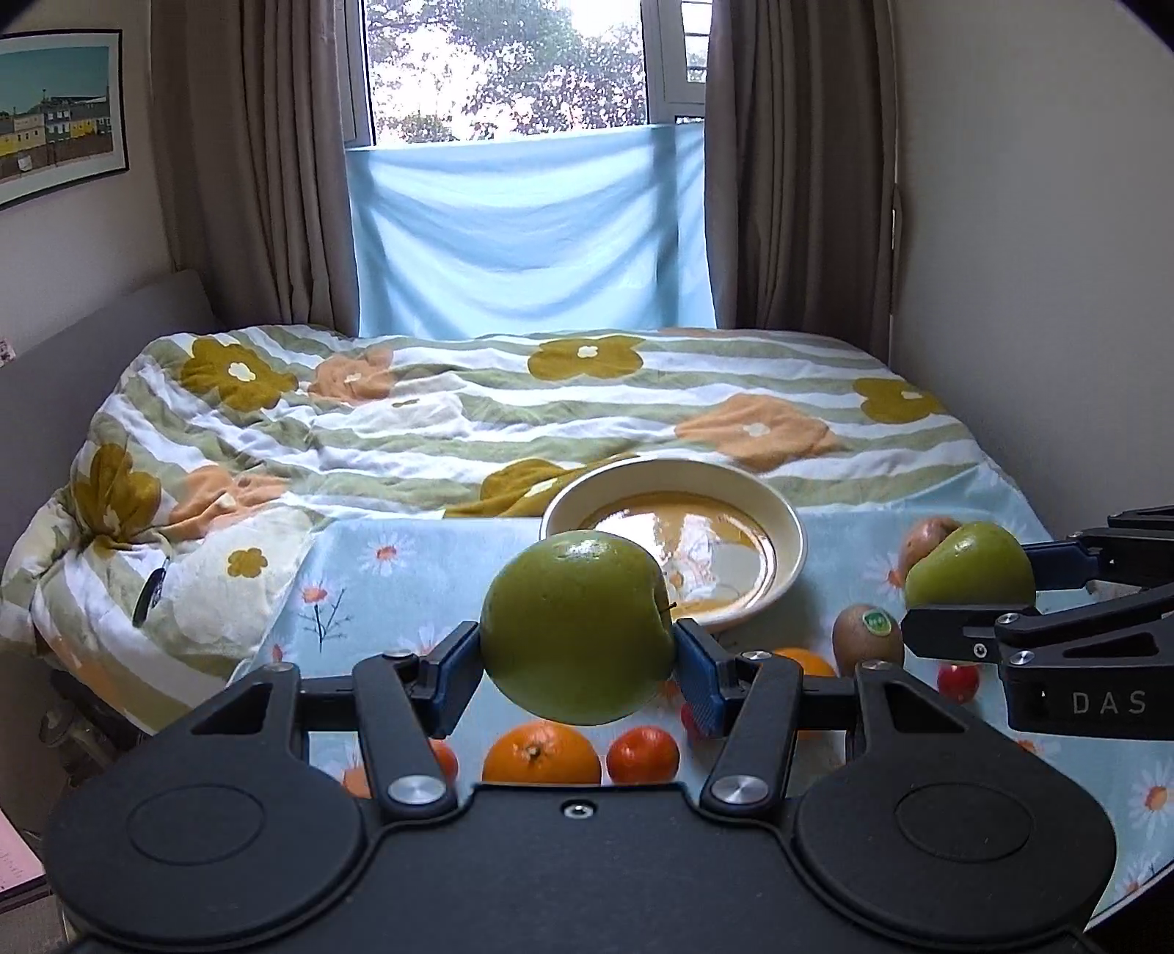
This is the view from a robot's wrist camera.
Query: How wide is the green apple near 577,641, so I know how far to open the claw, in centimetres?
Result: About 4.6 cm.
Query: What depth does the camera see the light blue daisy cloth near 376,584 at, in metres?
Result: About 0.417 m.
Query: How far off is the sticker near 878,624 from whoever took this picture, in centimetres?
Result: About 30.3 cm.
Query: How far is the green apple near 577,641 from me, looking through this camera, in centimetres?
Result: About 12.0 cm.
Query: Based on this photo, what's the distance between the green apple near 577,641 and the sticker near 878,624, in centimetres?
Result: About 26.7 cm.
